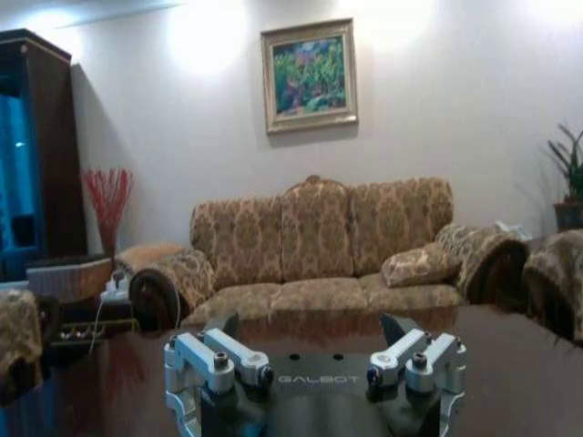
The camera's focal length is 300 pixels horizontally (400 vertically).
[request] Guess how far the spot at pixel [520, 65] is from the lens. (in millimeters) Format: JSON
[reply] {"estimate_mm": 2425}
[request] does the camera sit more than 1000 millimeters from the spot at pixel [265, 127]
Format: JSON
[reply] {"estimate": true}
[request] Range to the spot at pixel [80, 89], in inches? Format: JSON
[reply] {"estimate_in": 109.0}
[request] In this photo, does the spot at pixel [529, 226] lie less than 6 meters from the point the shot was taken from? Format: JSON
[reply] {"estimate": true}
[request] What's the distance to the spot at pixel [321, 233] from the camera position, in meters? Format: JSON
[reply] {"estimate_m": 2.301}
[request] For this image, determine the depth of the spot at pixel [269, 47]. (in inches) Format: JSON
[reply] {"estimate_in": 101.8}
